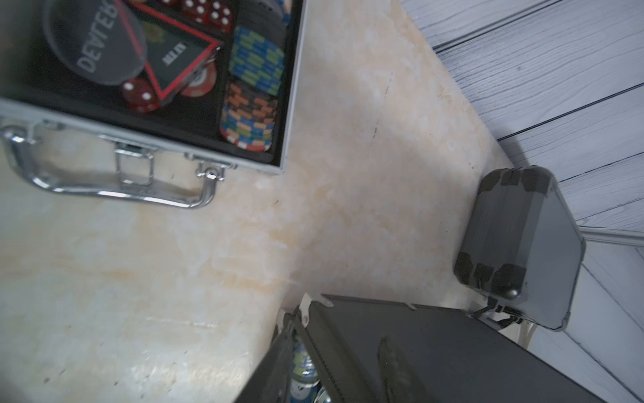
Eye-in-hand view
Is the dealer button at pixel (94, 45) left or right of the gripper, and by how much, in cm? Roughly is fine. 14 left
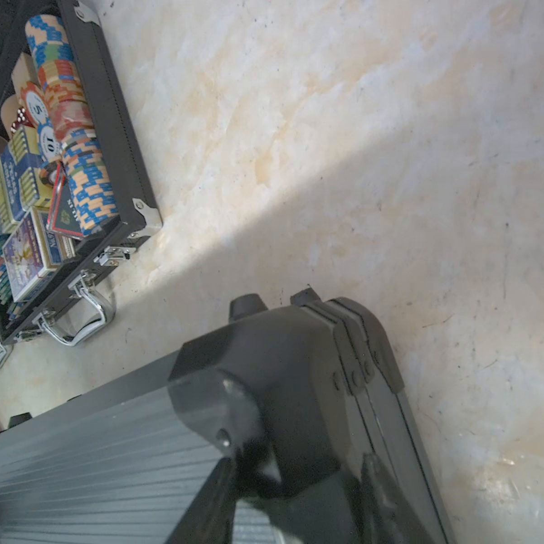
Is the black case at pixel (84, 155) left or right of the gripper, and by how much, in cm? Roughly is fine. 17 left
